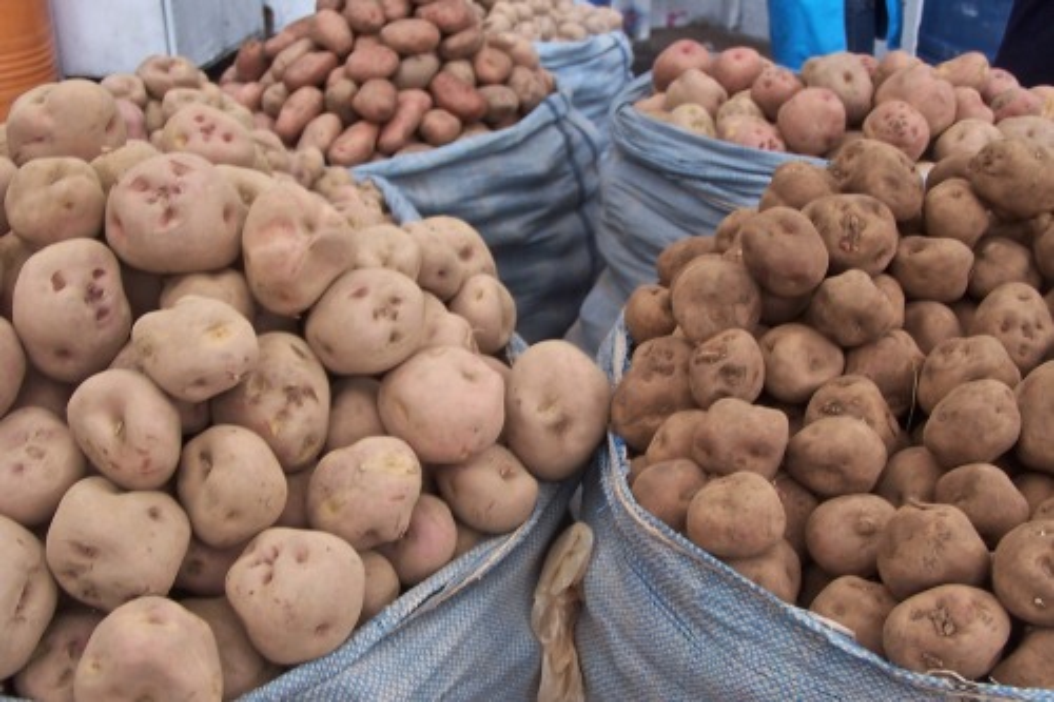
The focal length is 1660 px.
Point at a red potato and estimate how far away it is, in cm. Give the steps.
Position in the image: (116, 542)
Opposite edges: (47, 547), (188, 538)
Size in pixels = sqrt((188 - 47)**2 + (547 - 538)**2) = 141 px
True size ~ 8.8 cm
Distance = focal length * true size / size in pixels = 1660 * 8.8 / 141 = 103.6 cm
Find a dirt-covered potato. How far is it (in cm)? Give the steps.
Position in the image: (150, 654)
Opposite edges: (79, 663), (218, 650)
Size in pixels = sqrt((218 - 79)**2 + (663 - 650)**2) = 140 px
True size ~ 8.5 cm
Distance = focal length * true size / size in pixels = 1660 * 8.5 / 140 = 100.8 cm
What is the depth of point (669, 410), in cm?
120.1
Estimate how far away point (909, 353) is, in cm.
117.5
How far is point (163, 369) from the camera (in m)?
1.05
